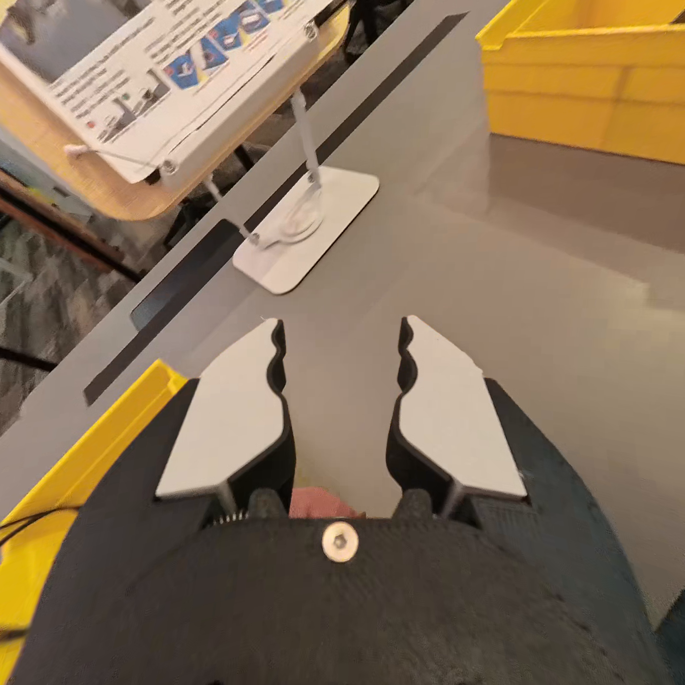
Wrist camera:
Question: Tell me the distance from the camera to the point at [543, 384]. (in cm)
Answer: approximately 23 cm

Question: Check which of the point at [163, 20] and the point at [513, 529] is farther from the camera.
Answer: the point at [163, 20]

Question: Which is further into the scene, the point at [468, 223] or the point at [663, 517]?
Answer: the point at [468, 223]

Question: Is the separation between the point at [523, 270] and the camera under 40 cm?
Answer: yes

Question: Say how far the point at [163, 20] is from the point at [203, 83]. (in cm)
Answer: approximately 6 cm

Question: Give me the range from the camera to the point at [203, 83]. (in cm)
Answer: approximately 27 cm

